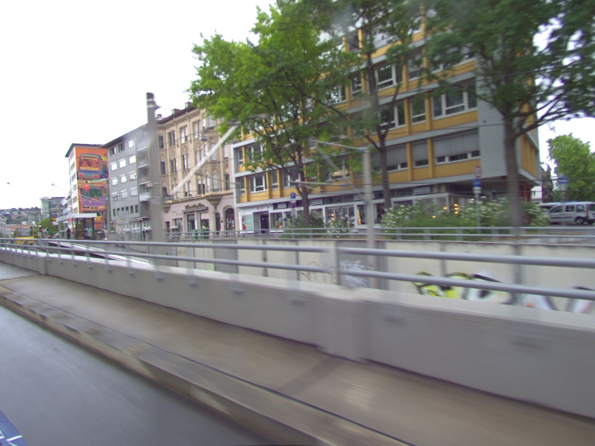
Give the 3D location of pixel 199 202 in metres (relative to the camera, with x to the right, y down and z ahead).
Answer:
(-12.92, -2.57, 48.07)

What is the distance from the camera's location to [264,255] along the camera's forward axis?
1657cm

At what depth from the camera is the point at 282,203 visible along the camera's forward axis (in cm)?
3863

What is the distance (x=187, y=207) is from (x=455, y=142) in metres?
35.0

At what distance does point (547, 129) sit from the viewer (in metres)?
17.5

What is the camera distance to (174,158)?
51891 millimetres

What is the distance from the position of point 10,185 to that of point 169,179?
24.2 meters

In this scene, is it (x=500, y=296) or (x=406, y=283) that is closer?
(x=500, y=296)

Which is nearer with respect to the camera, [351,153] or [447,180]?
[447,180]

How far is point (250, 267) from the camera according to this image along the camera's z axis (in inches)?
675

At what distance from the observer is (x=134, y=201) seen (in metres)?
60.8

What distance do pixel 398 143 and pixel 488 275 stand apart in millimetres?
20022

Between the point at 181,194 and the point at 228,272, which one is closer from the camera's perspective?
the point at 228,272

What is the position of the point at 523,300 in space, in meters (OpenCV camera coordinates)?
(5.99, 2.00, 10.18)

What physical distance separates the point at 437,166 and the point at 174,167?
37.1 meters

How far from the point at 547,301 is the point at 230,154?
37.9 meters

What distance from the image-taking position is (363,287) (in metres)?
13.2

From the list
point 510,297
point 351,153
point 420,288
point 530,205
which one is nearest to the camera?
point 510,297

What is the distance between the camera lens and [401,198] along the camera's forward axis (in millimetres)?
29698

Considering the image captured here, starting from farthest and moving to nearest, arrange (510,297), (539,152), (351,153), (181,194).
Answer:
(181,194)
(539,152)
(351,153)
(510,297)

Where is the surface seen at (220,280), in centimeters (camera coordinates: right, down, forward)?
(-399, 284, 1889)

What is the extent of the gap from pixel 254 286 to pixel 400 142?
17.9 metres

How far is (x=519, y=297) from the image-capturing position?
1016cm
